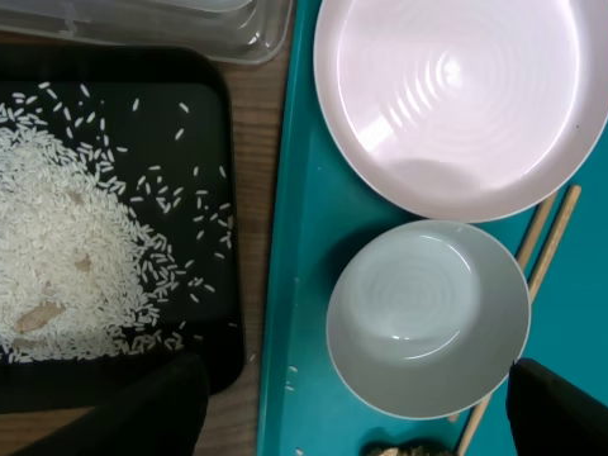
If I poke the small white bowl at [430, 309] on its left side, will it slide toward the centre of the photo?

no

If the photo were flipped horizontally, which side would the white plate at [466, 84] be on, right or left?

left

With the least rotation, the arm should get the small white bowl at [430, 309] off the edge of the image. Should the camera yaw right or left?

left

